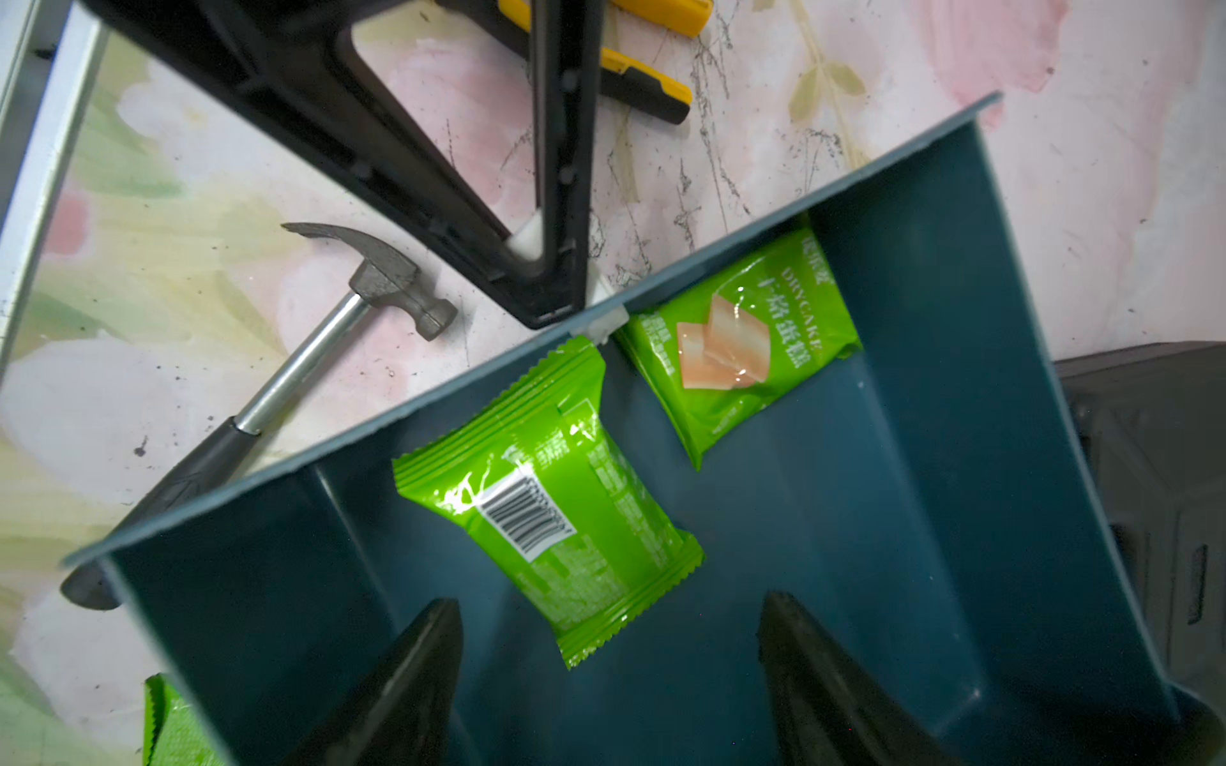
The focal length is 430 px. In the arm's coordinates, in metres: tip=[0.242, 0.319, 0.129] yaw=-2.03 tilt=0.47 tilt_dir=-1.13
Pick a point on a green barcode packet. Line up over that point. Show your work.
Green barcode packet: pixel (550, 504)
Where the gripper would land: (586, 572)
Offset right in the picture ≈ -0.011 m
Offset up in the picture ≈ 0.022 m
Picture right, in the arm's axes = (cos(yaw), sin(yaw)) = (cos(-2.03), sin(-2.03)) = (-0.443, -0.896)
Picture up, in the arm's axes = (-sin(yaw), cos(yaw)) = (0.896, -0.443)
Move = offset right × picture right + offset up × picture up = -0.011 × (-0.443, -0.896) + 0.022 × (0.896, -0.443) = (0.025, 0.000) m
Target = tip + move = (0.242, 0.319) + (0.025, 0.000) = (0.267, 0.319) m
Distance to move = √(0.025² + 0.000²) = 0.025 m
Already lined up (within 0.02 m)? 0.025 ≥ 0.02, so no
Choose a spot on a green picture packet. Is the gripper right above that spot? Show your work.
Green picture packet: pixel (737, 345)
Where the gripper would land: (586, 572)
Offset right in the picture ≈ 0.049 m
Offset up in the picture ≈ 0.057 m
Picture right, in the arm's axes = (cos(yaw), sin(yaw)) = (cos(-2.03), sin(-2.03)) = (-0.443, -0.896)
Picture up, in the arm's axes = (-sin(yaw), cos(yaw)) = (0.896, -0.443)
Move = offset right × picture right + offset up × picture up = 0.049 × (-0.443, -0.896) + 0.057 × (0.896, -0.443) = (0.029, -0.069) m
Target = tip + move = (0.242, 0.319) + (0.029, -0.069) = (0.271, 0.250) m
Distance to move = √(0.029² + (-0.069)²) = 0.075 m
Lined up (within 0.02 m)? 0.075 ≥ 0.02, so no
